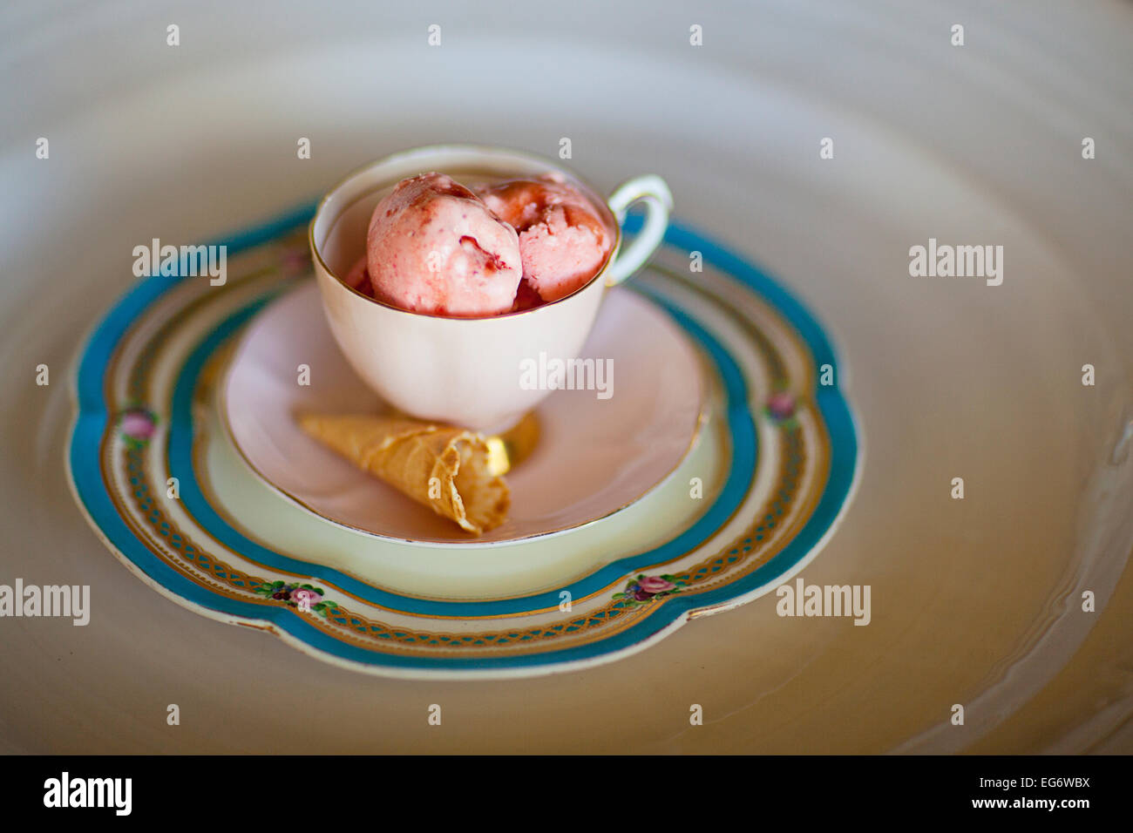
Prompt: would the white teacup be more than 13 cm across
Response: No

Prompt: Please work out how wide the scoop of strawberry ice cream at pixel (x=441, y=251) is.
Response: About 4.3 cm

Prompt: Need the decorative saucer at pixel (x=459, y=587)'s length.
Response: About 21.8 cm

